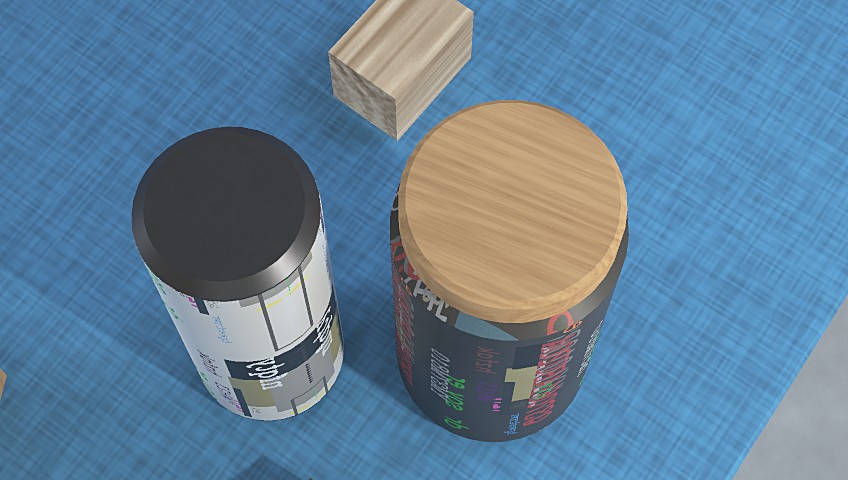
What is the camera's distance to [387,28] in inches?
21.20

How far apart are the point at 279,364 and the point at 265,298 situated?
0.194 ft

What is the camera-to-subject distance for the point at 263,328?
16.67 inches

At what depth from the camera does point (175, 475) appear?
0.510 metres

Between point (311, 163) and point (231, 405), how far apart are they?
104 mm

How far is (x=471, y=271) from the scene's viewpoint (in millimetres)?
390

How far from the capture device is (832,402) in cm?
148.6

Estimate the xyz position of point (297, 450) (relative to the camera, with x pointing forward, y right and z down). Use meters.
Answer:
(0.514, -0.045, 0.074)

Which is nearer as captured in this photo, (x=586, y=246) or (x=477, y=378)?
(x=586, y=246)

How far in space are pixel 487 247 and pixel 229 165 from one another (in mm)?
77

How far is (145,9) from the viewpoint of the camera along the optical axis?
22.89 inches

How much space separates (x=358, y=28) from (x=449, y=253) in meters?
0.171

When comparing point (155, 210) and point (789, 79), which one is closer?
point (155, 210)

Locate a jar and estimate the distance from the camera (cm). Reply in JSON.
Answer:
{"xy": [504, 265], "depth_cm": 39.0}

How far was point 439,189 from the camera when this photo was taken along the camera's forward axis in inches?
15.70

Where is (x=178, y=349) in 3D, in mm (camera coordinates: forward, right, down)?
(528, -89, 40)

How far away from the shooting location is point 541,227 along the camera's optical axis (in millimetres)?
394

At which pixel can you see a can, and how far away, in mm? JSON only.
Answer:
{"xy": [243, 268], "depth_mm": 396}
